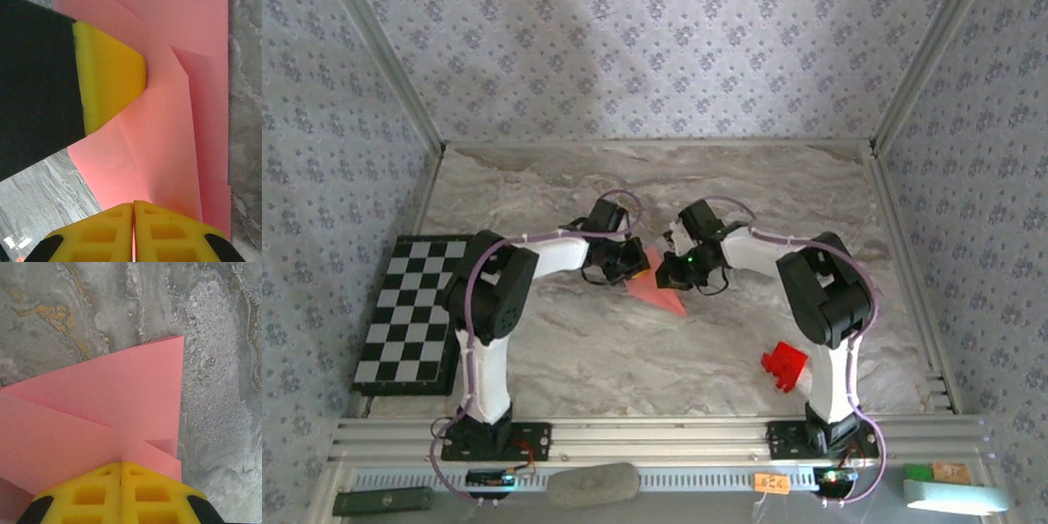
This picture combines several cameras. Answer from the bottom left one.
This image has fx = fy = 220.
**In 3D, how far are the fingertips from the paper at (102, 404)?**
About 3.6 centimetres

